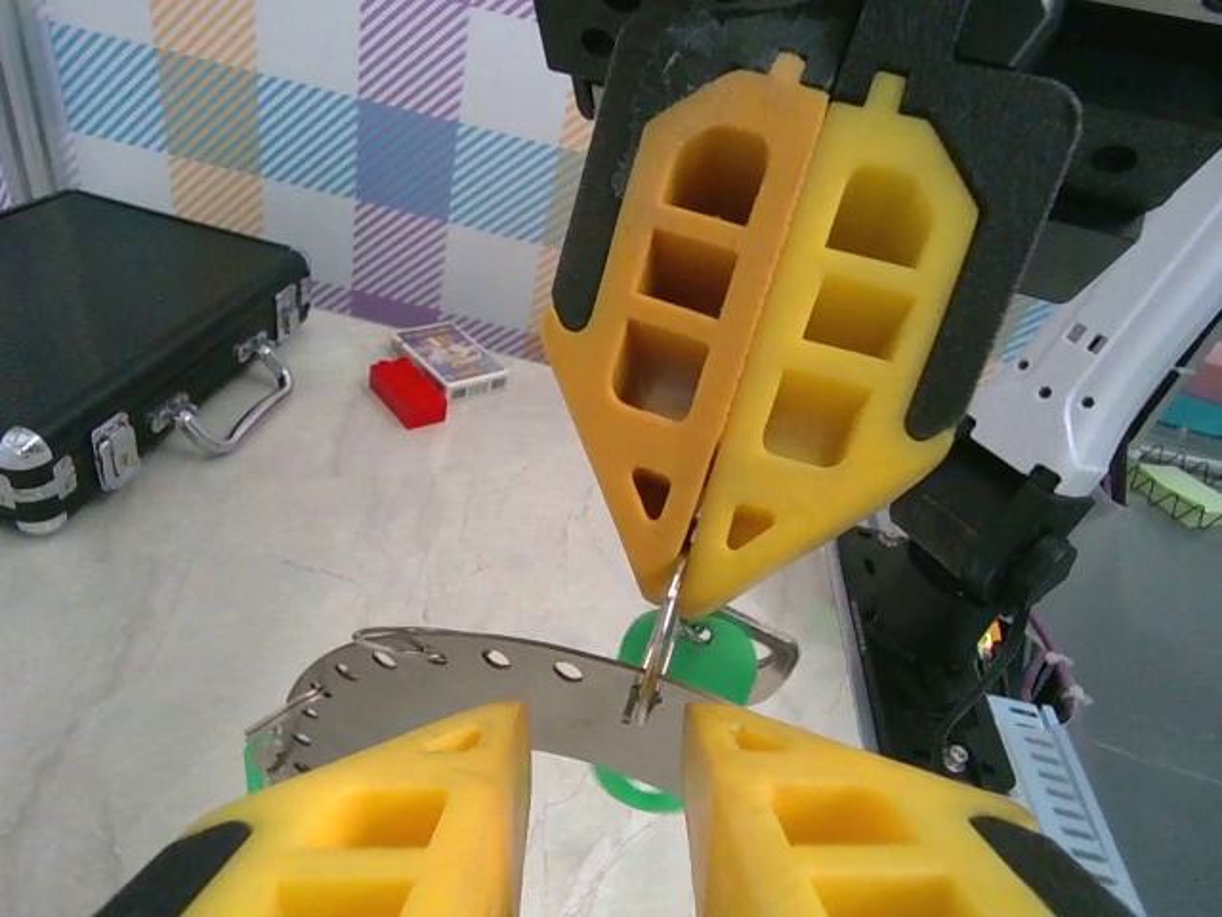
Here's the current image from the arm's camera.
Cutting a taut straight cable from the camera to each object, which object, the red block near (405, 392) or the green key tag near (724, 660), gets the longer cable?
The red block.
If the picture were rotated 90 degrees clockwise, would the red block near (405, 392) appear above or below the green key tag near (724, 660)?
Above.
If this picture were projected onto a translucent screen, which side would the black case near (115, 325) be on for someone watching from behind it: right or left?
Right.
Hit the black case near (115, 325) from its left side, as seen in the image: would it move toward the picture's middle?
Yes.
